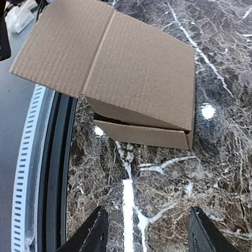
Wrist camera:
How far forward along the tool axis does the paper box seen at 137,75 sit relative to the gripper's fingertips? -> ~0.099 metres
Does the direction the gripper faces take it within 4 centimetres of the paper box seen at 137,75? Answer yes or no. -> no
